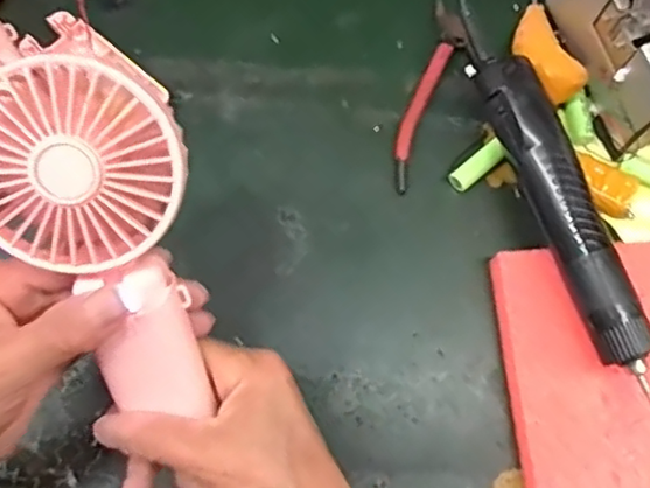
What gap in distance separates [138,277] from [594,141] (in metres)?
0.32

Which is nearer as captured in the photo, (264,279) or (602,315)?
(602,315)

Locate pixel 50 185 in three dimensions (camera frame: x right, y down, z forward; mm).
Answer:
(-109, -24, 289)

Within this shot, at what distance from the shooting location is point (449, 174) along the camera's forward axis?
0.46 meters

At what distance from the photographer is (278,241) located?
1.471 ft

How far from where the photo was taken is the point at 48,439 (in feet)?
1.36

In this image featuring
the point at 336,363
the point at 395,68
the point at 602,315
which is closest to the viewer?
the point at 602,315

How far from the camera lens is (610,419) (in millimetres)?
408

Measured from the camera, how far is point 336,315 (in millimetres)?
444

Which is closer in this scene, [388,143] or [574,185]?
[574,185]

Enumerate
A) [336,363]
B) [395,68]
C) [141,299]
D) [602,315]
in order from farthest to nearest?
1. [395,68]
2. [336,363]
3. [602,315]
4. [141,299]

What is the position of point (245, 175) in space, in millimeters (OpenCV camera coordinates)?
(-51, -44, 457)

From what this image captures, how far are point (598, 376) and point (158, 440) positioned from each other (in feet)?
0.83

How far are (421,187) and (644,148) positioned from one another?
15.7cm

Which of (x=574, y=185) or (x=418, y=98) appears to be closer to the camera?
(x=574, y=185)

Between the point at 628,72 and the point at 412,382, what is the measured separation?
23.1cm

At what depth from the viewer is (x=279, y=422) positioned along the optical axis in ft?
1.09

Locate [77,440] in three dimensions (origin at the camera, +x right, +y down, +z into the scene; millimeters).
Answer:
(-143, 113, 416)

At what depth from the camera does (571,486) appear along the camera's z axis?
406 mm

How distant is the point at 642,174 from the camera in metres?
0.46

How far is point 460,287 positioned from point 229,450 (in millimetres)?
187

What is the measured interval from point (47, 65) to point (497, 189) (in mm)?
293

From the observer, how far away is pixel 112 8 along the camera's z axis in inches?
18.72
